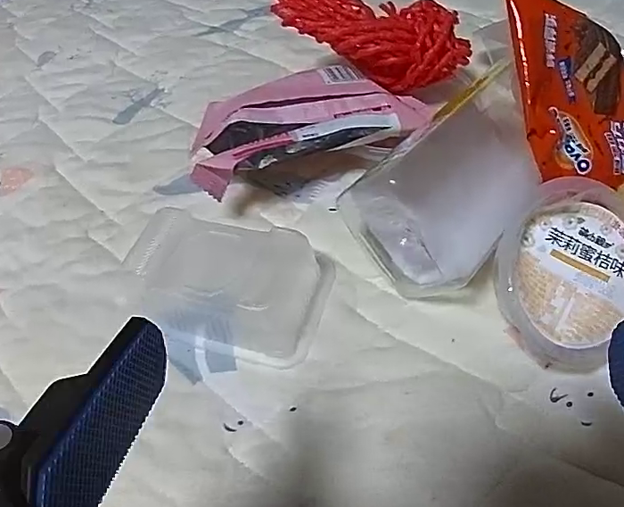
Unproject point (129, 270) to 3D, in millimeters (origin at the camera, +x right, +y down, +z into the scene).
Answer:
(-89, 10, 260)

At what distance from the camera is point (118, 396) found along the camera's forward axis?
0.095 m

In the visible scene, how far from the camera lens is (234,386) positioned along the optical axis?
0.699 ft

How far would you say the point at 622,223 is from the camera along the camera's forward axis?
190 mm

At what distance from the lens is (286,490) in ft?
0.599

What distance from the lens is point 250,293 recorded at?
0.242 m

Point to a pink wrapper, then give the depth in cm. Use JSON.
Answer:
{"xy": [295, 132], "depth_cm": 25.6}

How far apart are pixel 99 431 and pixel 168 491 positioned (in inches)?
4.51

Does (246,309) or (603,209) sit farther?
(246,309)

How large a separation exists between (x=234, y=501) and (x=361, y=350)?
0.257ft

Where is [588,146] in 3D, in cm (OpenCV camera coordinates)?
(12.8, -4.7, 22.9)

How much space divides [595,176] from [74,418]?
0.228 metres

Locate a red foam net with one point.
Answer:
(375, 25)

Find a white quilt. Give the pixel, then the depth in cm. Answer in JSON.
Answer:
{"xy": [28, 186], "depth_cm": 31.4}

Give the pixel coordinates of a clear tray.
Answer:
[233,284]

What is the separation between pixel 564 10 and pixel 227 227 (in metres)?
0.194

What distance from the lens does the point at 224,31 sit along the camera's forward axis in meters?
0.409

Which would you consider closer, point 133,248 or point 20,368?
point 20,368

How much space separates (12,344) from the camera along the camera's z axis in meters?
0.236

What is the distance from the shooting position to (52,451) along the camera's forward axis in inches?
2.89

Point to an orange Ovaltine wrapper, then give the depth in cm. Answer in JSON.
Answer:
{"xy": [571, 78], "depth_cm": 22.7}

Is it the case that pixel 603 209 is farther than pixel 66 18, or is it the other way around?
pixel 66 18

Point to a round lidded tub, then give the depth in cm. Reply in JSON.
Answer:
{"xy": [576, 284], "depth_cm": 18.8}
